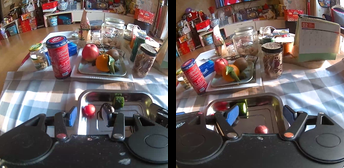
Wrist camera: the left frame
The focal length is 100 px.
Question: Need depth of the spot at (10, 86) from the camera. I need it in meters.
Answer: 0.365 meters.

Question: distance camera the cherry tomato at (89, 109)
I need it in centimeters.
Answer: 26.1 centimeters.

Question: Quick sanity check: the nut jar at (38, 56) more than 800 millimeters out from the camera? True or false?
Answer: False.

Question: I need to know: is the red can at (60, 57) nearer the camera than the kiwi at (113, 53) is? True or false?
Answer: True.

